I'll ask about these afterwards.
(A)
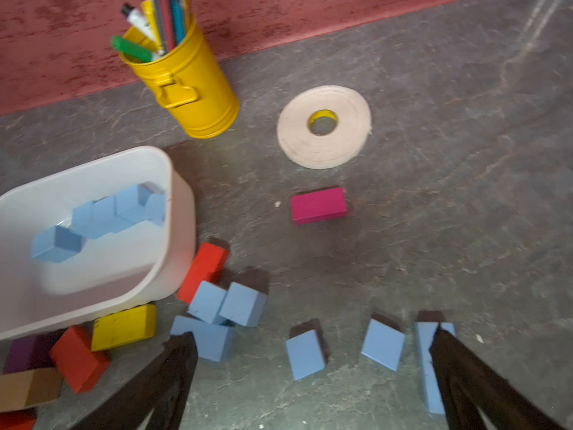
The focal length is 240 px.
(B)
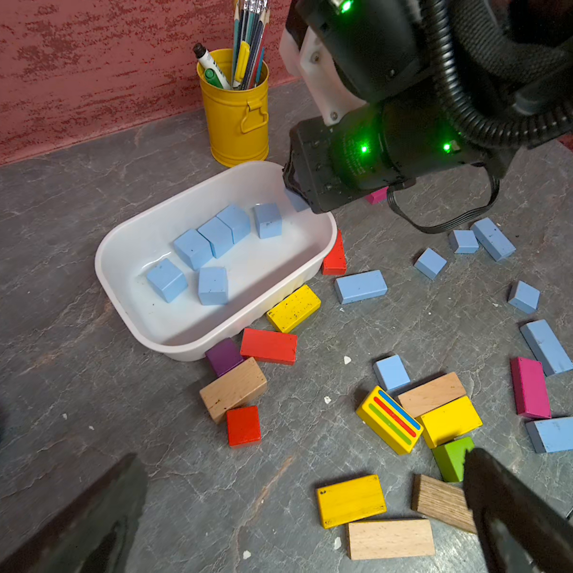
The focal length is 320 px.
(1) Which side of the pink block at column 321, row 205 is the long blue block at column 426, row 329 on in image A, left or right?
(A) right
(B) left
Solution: (A)
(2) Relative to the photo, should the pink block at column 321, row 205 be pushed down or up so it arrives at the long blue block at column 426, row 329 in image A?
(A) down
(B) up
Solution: (A)
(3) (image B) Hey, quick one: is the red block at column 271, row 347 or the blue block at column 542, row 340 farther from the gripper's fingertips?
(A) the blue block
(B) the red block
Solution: (A)
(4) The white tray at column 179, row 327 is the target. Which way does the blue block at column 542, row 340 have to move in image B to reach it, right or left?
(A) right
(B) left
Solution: (B)
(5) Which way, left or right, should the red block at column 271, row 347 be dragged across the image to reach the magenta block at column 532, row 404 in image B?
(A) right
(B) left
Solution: (A)
